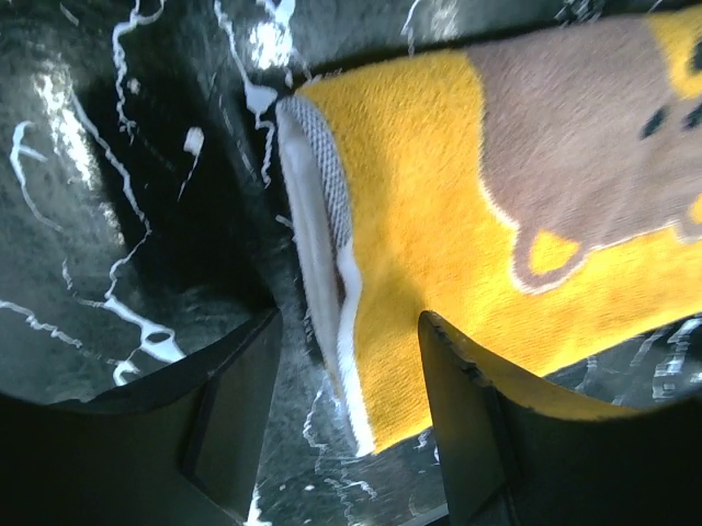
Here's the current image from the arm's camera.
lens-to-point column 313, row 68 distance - 4.5in
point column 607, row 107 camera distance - 5.1in
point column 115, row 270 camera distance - 4.9in
